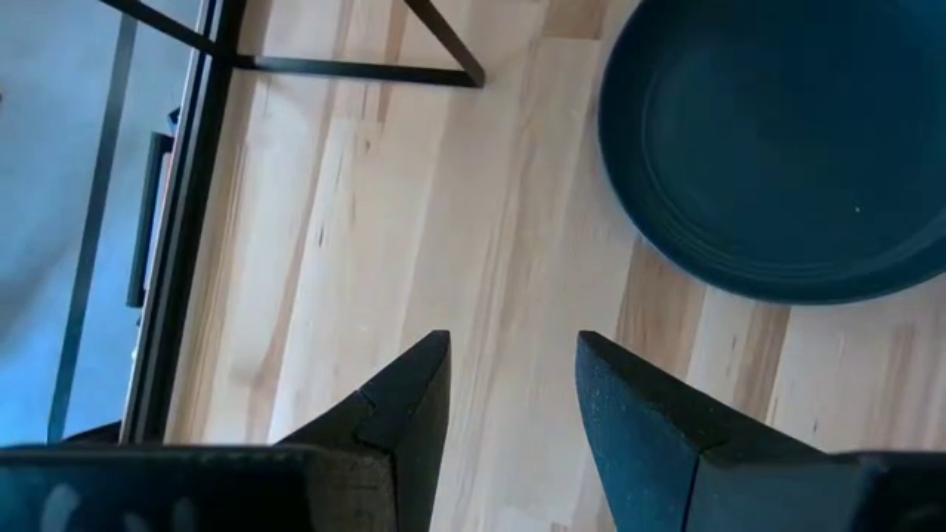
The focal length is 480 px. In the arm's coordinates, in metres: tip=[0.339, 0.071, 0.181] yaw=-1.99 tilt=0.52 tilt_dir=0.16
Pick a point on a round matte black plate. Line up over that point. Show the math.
Round matte black plate: at (773, 117)
Spot straight below the gripper: (589, 325)
Error right in the image ≈ 0.102 m
Error up in the image ≈ 0.115 m
Image right, in the arm's axes = (cos(yaw), sin(yaw)) = (cos(-1.99), sin(-1.99)) = (-0.407, -0.913)
Image up, in the arm's axes = (-sin(yaw), cos(yaw)) = (0.913, -0.407)
Move = error right × image right + error up × image up = 0.102 × (-0.407, -0.913) + 0.115 × (0.913, -0.407) = (0.063, -0.140) m
New position = tip + move = (0.339, 0.071) + (0.063, -0.140) = (0.402, -0.069) m
Distance to move = √(0.063² + (-0.140)²) = 0.154 m
Lined up to begin with (within 0.02 m)? 0.154 ≥ 0.02, so no
